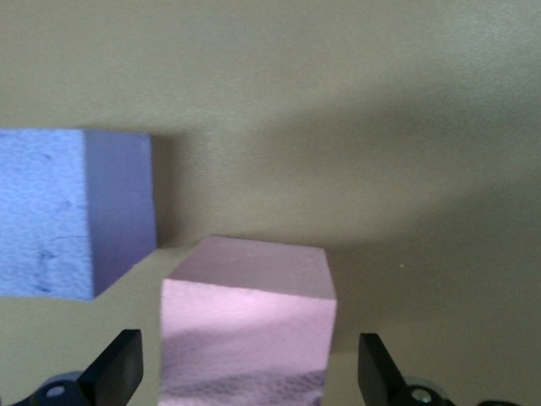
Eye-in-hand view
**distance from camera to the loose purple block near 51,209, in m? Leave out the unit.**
0.127

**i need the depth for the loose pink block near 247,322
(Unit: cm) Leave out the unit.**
12.5

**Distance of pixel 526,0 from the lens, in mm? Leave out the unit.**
157

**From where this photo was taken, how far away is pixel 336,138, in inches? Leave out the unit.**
6.8

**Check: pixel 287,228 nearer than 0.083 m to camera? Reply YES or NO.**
NO

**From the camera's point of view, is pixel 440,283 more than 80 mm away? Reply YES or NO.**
YES

